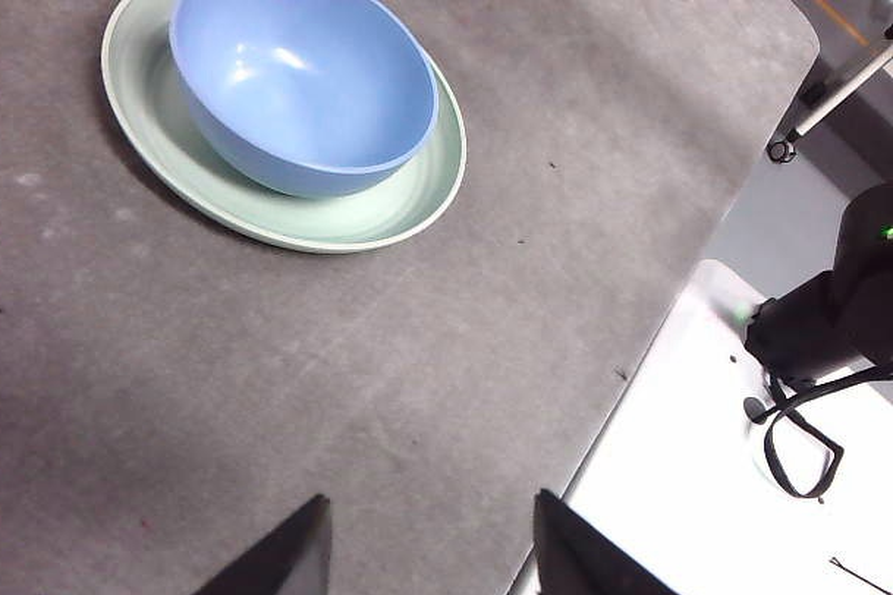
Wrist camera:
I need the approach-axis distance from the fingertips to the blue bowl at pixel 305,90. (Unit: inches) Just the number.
12.7
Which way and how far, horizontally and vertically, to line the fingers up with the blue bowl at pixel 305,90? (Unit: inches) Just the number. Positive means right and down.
-3.1, -3.1
